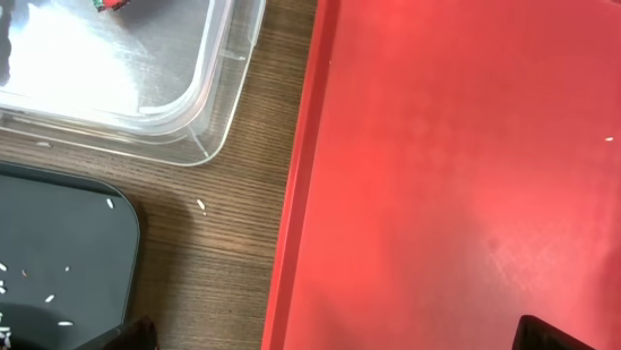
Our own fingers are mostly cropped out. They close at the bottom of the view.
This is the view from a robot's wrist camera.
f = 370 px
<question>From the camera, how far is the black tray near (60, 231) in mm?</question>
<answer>200mm</answer>
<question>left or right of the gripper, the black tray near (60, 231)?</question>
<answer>Left</answer>
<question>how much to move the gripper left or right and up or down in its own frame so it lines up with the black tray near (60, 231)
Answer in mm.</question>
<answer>Left by 153mm, down by 29mm</answer>
